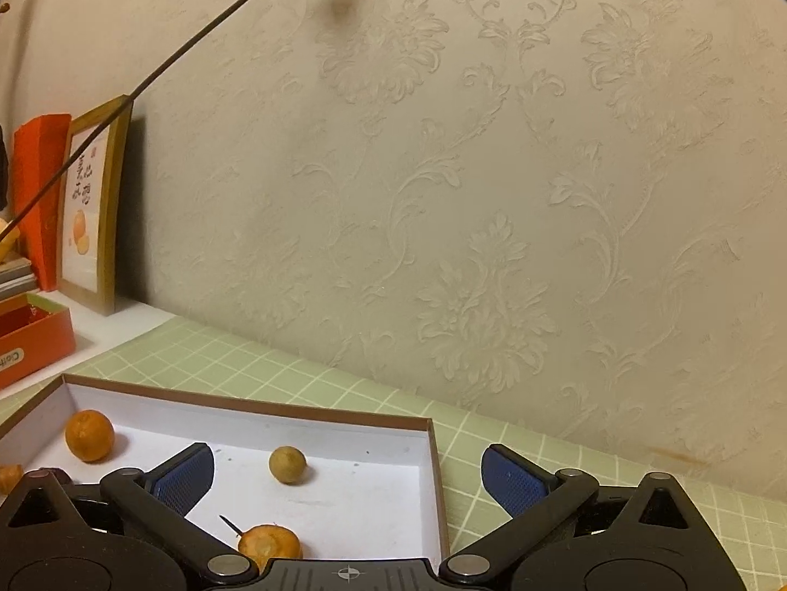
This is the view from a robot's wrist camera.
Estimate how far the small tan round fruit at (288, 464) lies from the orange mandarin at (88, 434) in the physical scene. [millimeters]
160mm

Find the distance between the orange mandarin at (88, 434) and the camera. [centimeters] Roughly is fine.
27cm

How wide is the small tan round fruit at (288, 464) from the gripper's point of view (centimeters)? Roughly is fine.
3cm

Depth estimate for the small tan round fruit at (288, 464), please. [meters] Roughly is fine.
0.27m

